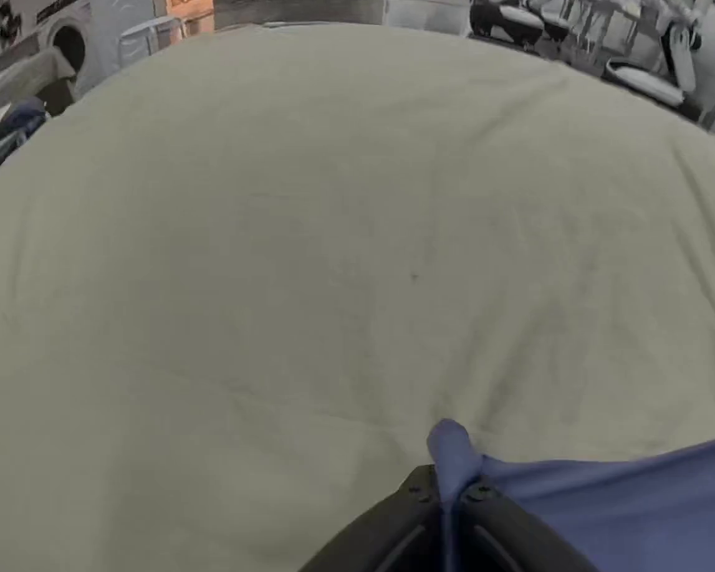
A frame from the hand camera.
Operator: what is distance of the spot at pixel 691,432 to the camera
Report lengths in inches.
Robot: 4.2
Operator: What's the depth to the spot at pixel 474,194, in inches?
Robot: 8.7
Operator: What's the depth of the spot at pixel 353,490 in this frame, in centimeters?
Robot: 11.0
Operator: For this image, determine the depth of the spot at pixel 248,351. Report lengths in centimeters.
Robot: 14.8
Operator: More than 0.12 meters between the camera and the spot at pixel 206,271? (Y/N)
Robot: Y.
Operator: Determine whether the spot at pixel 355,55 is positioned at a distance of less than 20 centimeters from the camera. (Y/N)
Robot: N.
